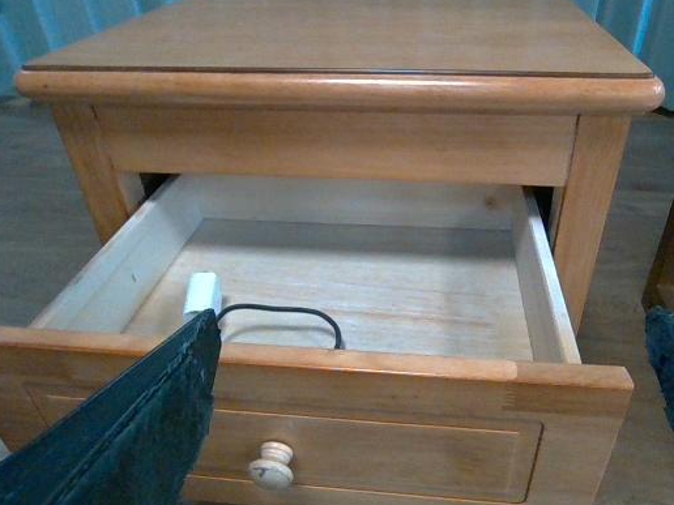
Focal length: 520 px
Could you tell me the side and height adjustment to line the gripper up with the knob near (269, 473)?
Left 6.9 cm / down 19.4 cm
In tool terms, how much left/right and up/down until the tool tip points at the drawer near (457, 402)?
Right 3.0 cm / down 14.6 cm
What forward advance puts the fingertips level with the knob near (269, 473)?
9.2 cm
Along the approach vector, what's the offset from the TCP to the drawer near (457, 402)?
10.0 cm
